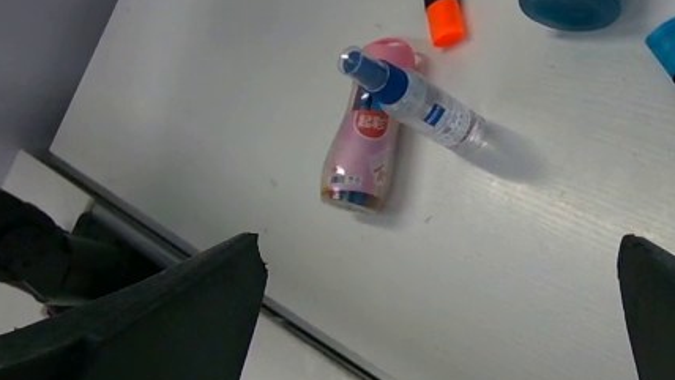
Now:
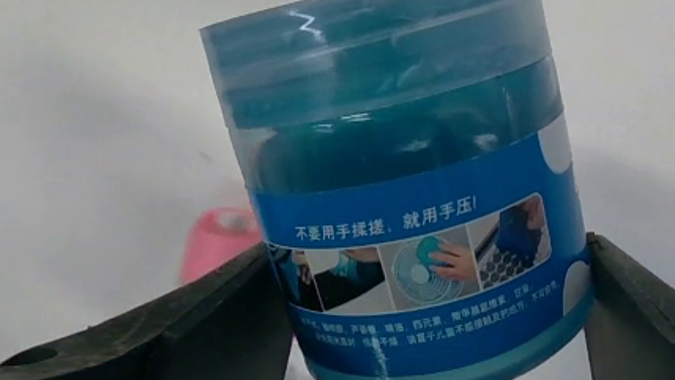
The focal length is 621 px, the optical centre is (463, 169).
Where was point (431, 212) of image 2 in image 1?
out of view
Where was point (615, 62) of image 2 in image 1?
out of view
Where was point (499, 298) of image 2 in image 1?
moved
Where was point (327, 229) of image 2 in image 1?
out of view
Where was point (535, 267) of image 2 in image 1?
moved
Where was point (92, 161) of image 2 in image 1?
[309, 47]
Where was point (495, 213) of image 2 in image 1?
out of view
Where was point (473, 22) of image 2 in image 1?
out of view
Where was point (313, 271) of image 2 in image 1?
moved
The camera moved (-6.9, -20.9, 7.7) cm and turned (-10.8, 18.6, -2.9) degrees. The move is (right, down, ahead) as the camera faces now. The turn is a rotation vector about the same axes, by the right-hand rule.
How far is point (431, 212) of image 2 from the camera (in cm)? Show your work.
Same point in image 1: out of view, so can't triangulate
Depth ~ 10.3 cm
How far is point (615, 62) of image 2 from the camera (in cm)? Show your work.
Same point in image 1: out of view, so can't triangulate
Depth ~ 32.0 cm
